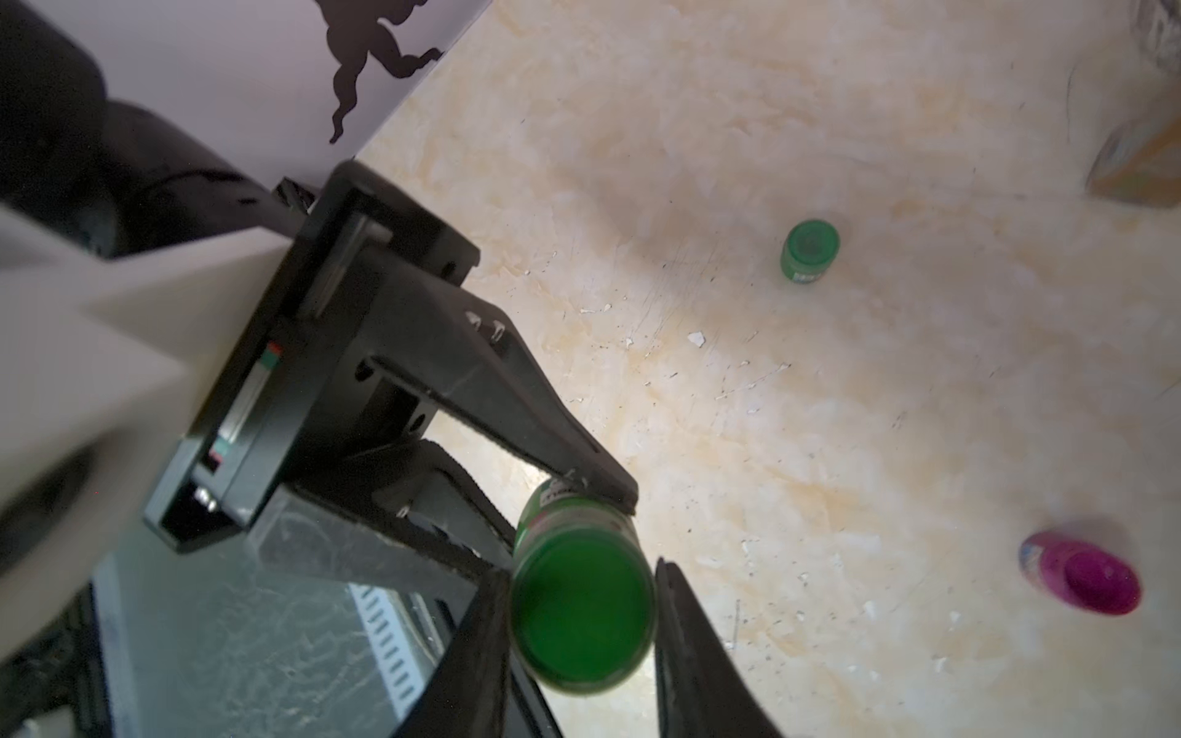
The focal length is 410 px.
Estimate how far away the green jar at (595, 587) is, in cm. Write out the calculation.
Real size: about 3.0 cm
Opposite edges: (512, 582), (654, 592)
Apparent size = sqrt((654 - 512)^2 + (592 - 582)^2) = 142 px
Depth = focal length * real size / apparent size = 410 * 3.0 / 142 = 8.7 cm
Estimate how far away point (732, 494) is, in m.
0.305
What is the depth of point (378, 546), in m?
0.096
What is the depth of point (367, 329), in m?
0.093
